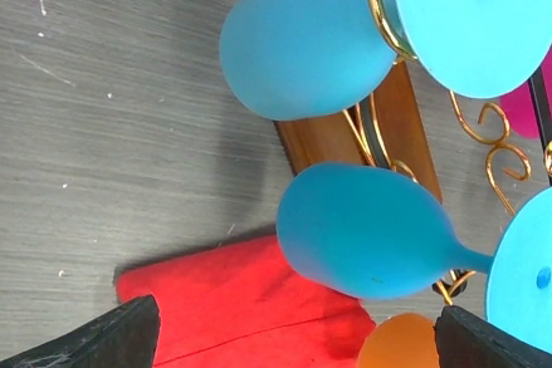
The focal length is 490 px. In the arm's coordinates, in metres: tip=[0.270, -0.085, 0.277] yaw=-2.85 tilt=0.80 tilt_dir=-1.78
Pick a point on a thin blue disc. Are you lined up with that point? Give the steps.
Thin blue disc: at (477, 9)
Spot straight below the gripper: (149, 210)
Gap right in the picture ≈ 0.070 m
Gap up in the picture ≈ 0.095 m
Picture right, in the arm's axes = (cos(yaw), sin(yaw)) = (cos(-2.85), sin(-2.85)) = (-0.958, -0.287)
Picture up, in the arm's axes = (-sin(yaw), cos(yaw)) = (0.287, -0.958)
Move = gap right × picture right + gap up × picture up = 0.070 × (-0.958, -0.287) + 0.095 × (0.287, -0.958) = (-0.040, -0.111) m
Goal = tip + move = (0.270, -0.085) + (-0.040, -0.111) = (0.230, -0.196) m
Length of the move = √((-0.040)² + (-0.111)²) = 0.118 m
Lined up (within 0.02 m)? 0.118 ≥ 0.02, so no
